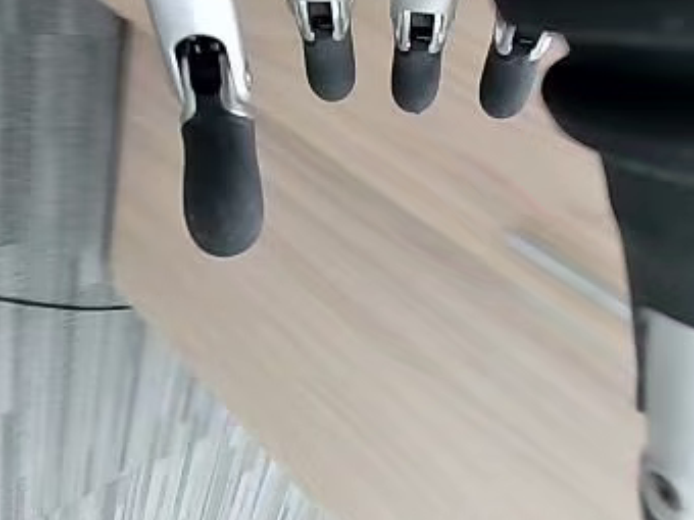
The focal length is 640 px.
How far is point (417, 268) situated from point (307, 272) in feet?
0.454

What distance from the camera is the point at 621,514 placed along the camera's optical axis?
43.4cm

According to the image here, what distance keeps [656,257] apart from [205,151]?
3.18 inches

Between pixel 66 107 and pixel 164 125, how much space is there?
127mm

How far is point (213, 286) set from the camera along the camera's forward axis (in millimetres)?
737

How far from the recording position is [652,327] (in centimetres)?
7.0

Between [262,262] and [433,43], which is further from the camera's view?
[262,262]

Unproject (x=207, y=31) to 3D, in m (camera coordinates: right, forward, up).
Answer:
(-0.026, 0.119, 0.043)

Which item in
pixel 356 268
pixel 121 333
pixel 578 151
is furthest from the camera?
pixel 121 333

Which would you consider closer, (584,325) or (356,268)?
(584,325)

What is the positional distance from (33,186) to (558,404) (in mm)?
652

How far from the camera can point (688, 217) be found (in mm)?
59

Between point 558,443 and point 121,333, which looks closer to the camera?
point 558,443

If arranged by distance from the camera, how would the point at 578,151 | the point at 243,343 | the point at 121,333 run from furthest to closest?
the point at 121,333 > the point at 243,343 > the point at 578,151

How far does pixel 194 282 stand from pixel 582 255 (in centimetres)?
49.3

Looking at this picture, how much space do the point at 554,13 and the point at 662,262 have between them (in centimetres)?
2.7

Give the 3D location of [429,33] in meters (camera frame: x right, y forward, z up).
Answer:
(0.022, 0.163, 0.059)

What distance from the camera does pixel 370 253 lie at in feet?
1.794

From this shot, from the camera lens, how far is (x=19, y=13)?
0.658 meters

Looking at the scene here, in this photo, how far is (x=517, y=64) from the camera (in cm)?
14.6

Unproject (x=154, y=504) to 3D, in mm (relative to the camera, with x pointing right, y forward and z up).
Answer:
(-412, 1392, -527)

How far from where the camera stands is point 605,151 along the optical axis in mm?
63

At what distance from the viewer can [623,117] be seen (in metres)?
0.058
